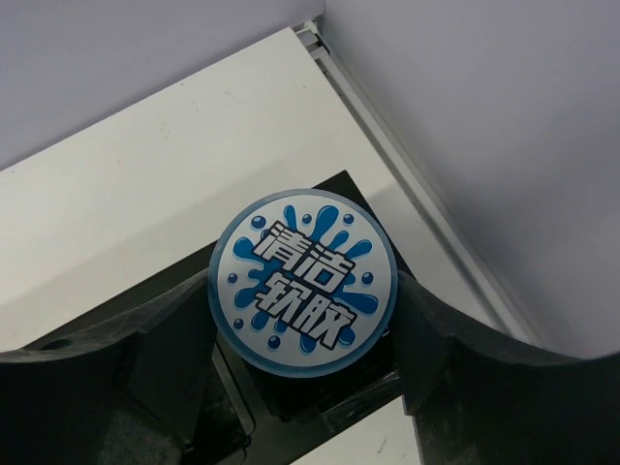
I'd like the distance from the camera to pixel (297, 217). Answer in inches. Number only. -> 4.9
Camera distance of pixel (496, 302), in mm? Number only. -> 313
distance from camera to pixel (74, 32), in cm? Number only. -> 27.8
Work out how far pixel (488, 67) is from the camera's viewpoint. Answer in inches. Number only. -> 9.0
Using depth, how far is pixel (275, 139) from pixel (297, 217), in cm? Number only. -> 23.8
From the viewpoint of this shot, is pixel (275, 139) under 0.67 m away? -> yep
